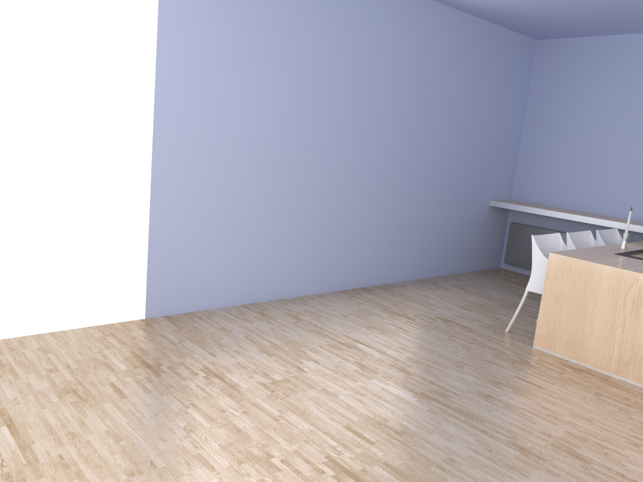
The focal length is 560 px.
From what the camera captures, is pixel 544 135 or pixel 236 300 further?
pixel 544 135

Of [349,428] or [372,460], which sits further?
[349,428]

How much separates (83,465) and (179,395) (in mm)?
689

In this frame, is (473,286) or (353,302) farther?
(473,286)

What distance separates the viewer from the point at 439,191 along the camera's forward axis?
5.78 metres

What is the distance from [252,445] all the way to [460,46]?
14.8ft

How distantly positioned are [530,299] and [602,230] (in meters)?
0.92

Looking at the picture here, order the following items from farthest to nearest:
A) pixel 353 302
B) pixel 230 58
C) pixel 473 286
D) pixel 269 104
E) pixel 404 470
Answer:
pixel 473 286, pixel 353 302, pixel 269 104, pixel 230 58, pixel 404 470

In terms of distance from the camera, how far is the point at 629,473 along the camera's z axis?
2.54 m

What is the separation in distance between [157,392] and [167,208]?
1.42 metres

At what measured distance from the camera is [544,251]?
4.47 metres

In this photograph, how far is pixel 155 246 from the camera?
3833mm

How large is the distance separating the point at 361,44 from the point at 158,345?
2.93 meters

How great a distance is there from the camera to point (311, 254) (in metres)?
4.79

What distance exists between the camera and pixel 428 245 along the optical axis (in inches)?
230

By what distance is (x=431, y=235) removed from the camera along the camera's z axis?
19.1 ft

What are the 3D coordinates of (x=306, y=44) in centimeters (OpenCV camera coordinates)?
(-12, -152, 431)

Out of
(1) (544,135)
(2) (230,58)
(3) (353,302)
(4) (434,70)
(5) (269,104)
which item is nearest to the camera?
(2) (230,58)

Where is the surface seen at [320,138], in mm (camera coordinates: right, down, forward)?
(-8, -847, 4595)

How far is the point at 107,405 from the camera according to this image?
2.68 m

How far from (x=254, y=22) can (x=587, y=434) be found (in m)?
3.34

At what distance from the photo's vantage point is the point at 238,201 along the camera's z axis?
4.20 m

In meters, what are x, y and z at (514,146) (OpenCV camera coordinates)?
(2.27, -1.11, 6.54)
